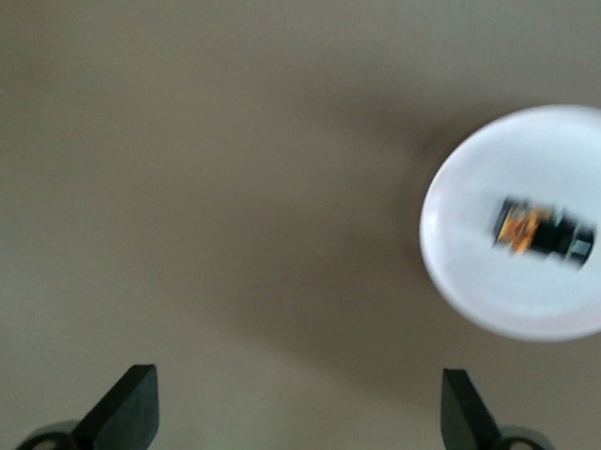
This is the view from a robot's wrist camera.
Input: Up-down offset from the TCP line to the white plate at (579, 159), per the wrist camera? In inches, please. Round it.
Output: Up by 3 in
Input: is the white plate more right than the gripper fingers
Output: Yes
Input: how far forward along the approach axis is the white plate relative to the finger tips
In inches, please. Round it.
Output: 8 in
